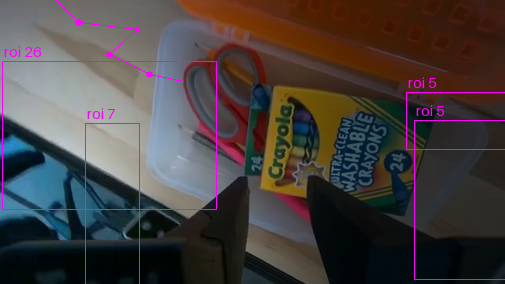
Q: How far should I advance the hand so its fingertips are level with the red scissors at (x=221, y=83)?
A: around 11.7 centimeters
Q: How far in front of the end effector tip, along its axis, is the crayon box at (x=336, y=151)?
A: around 5.5 centimeters
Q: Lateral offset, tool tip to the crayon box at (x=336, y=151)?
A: right 3.9 centimeters
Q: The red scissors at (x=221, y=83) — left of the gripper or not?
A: yes
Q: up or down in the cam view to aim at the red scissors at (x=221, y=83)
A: up
